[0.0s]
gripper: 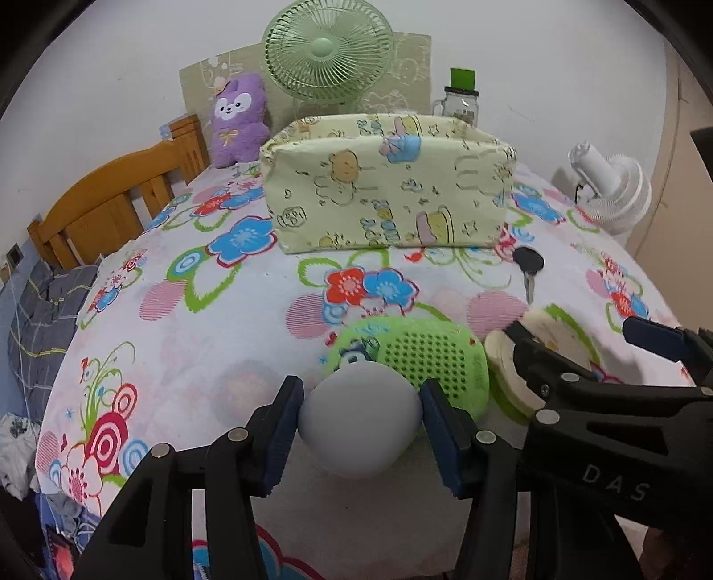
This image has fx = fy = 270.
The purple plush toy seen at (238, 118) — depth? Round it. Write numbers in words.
forty-two centimetres
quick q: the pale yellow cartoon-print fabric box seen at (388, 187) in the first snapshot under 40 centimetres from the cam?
yes
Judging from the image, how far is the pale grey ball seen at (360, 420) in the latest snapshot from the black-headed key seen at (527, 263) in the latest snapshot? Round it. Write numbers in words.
twenty-one centimetres
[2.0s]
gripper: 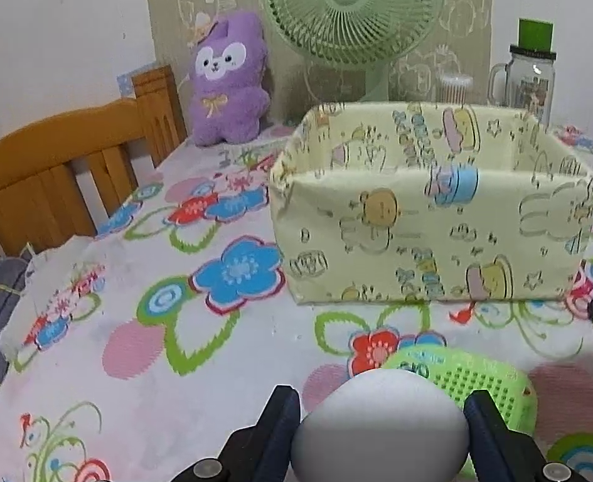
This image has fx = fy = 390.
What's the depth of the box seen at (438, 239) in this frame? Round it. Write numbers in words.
twenty-one centimetres
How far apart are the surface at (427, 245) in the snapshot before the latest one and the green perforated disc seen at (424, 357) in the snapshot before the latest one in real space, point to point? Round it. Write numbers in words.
twelve centimetres
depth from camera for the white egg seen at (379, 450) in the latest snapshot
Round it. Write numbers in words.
nine centimetres
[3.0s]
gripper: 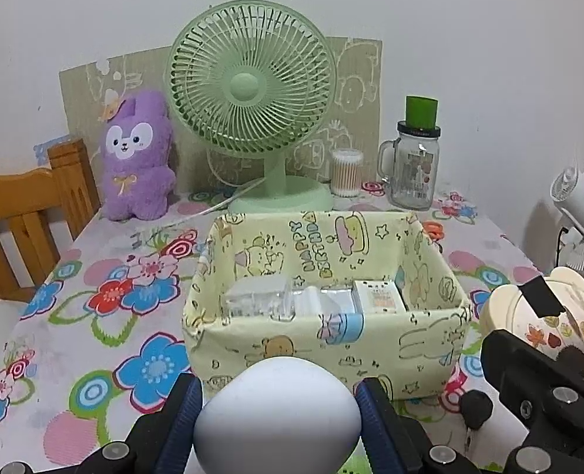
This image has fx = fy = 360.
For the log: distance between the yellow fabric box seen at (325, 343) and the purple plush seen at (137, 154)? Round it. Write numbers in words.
forty-seven centimetres
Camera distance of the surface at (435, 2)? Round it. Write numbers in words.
fifty-five centimetres
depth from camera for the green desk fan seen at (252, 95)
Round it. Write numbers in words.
forty-one centimetres
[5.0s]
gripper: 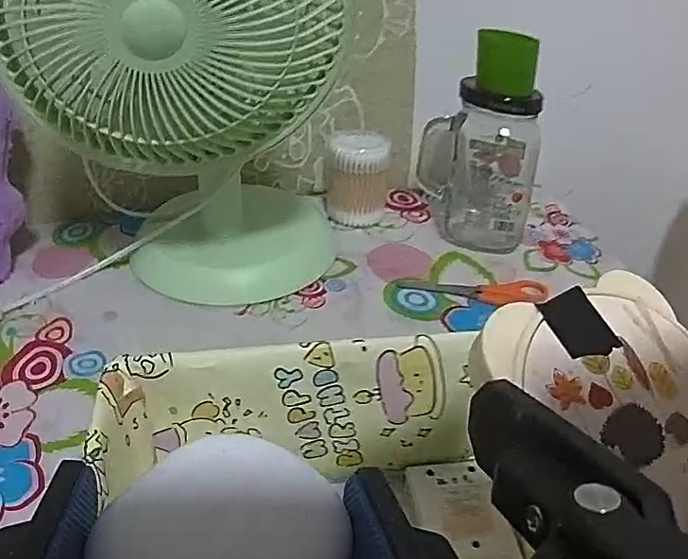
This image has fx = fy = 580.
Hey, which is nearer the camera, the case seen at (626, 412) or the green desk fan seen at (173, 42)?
the case
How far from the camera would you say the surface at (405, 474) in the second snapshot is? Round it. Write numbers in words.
nine centimetres
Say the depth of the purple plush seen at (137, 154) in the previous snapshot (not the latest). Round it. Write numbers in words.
fifty-five centimetres
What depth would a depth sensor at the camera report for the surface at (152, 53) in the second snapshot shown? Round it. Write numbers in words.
sixty-four centimetres
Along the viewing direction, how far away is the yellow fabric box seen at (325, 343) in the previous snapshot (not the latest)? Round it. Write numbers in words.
twenty-two centimetres
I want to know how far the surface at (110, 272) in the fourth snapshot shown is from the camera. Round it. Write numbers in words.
forty-five centimetres
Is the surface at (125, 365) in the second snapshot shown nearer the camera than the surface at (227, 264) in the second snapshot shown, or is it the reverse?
the surface at (125, 365) in the second snapshot shown
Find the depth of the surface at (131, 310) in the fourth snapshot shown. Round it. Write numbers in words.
forty-one centimetres
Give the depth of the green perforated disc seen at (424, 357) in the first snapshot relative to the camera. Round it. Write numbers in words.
fifteen centimetres
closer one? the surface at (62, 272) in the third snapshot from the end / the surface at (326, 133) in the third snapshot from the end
the surface at (326, 133) in the third snapshot from the end
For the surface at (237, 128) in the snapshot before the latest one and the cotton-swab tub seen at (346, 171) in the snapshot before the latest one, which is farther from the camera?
the cotton-swab tub seen at (346, 171) in the snapshot before the latest one
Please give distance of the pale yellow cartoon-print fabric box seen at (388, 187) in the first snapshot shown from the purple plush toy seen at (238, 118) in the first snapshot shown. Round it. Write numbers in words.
forty-seven centimetres
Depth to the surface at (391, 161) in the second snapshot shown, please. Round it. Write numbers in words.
thirty-four centimetres
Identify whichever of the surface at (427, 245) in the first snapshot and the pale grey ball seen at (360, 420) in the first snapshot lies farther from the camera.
the surface at (427, 245) in the first snapshot
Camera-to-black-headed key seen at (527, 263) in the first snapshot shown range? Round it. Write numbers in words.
twenty-one centimetres
